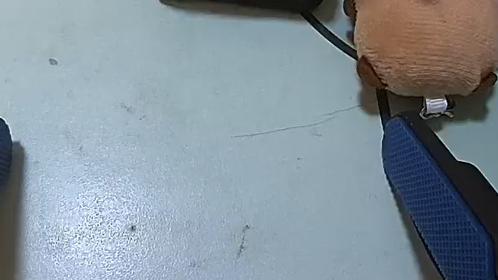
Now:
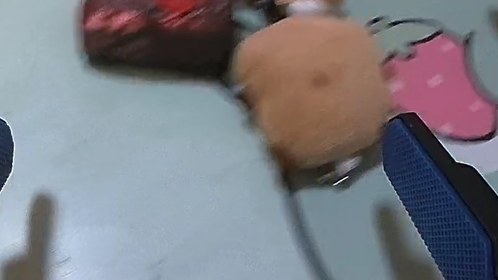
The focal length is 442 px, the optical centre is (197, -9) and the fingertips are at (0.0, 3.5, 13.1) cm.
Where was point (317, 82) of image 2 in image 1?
[431, 10]
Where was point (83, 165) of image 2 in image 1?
[156, 111]
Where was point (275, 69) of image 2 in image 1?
out of view
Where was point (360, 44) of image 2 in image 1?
out of view
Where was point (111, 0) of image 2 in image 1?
out of view
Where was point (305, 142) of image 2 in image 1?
[414, 78]
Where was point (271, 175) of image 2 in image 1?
[372, 123]
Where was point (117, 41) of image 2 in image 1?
out of view
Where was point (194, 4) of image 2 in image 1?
out of view
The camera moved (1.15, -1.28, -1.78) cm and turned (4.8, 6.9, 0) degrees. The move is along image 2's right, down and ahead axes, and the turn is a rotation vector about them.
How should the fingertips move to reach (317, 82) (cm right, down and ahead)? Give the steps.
Same point in image 1: (431, 10)
Lens distortion: too large to triangulate
Estimated depth ≈ 13.2 cm
Right of the camera ≈ 3.8 cm
Down from the camera ≈ 2.8 cm
Offset = (right, down, depth) - fingertips = (3.8, 2.8, 13.2) - (0.0, 3.5, 13.1) = (3.8, -0.7, 0.1) cm
Between the fingers? maybe
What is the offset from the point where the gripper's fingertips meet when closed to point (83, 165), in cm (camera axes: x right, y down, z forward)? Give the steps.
Same point in image 1: (156, 111)
Lens distortion: too large to triangulate
Estimated depth ≈ 13.4 cm
Right of the camera ≈ -3.7 cm
Down from the camera ≈ 5.7 cm
Offset = (right, down, depth) - fingertips = (-3.7, 5.7, 13.4) - (0.0, 3.5, 13.1) = (-3.7, 2.2, 0.3) cm
Between the fingers? no
